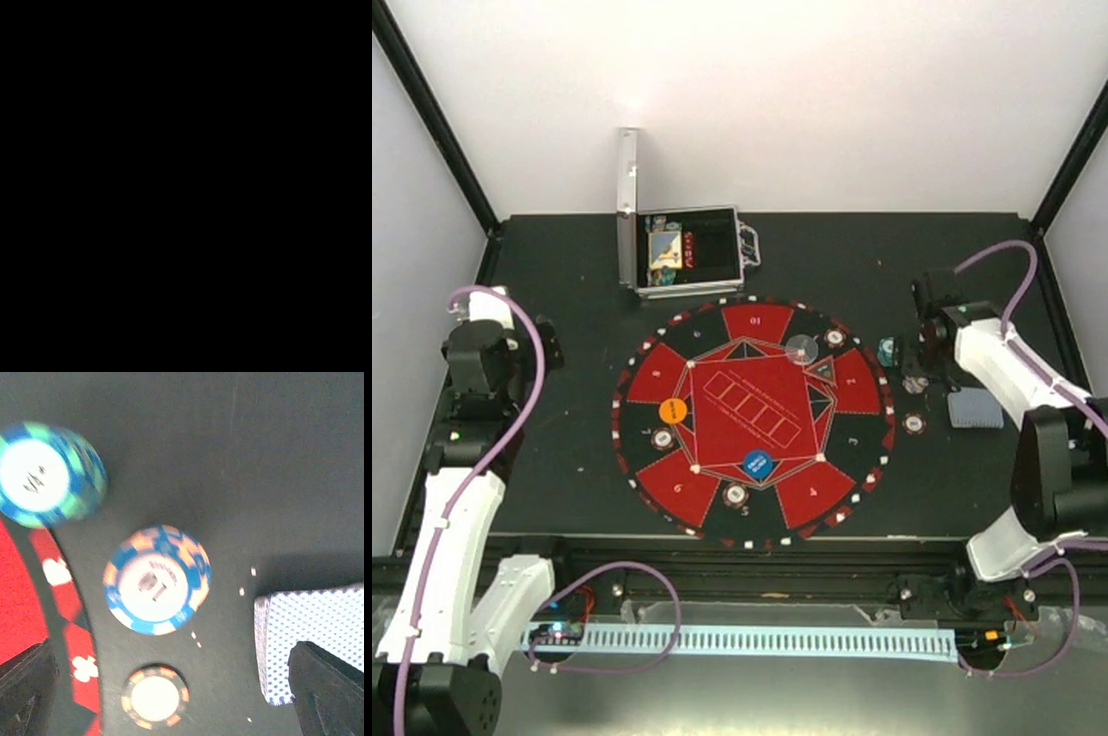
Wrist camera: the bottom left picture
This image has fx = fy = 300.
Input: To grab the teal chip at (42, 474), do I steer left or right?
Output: left
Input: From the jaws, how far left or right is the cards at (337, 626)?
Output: right: 9.0 cm
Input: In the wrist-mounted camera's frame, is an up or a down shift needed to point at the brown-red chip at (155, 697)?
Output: down
